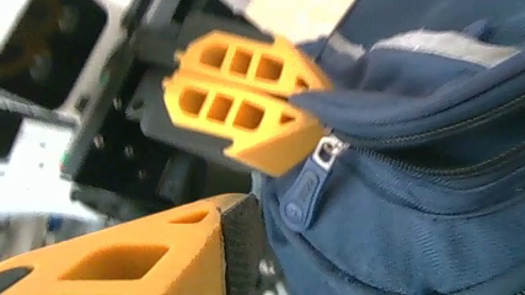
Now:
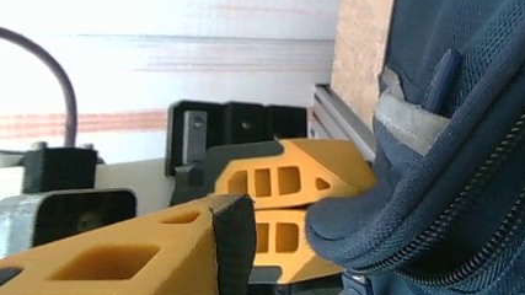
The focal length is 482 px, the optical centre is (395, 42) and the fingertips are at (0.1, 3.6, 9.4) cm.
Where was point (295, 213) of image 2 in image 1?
[266, 98]
